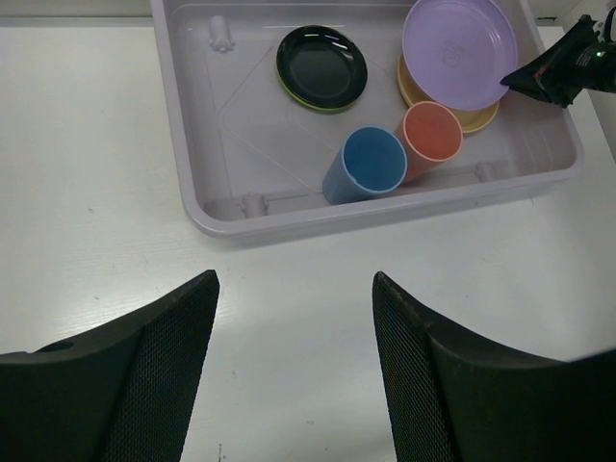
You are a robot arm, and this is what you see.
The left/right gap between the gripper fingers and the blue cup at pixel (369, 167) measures 9.0 cm right.
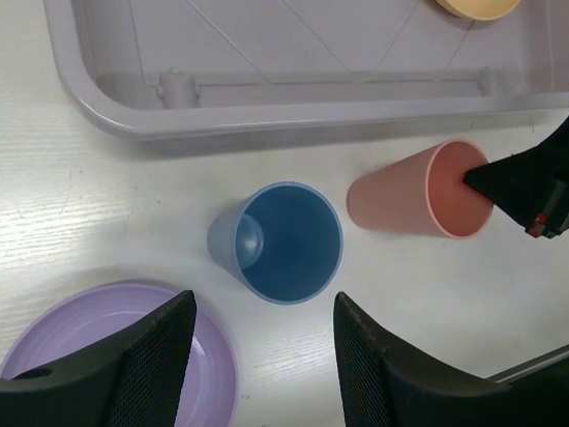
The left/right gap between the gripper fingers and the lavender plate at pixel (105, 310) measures 14.4 cm left.
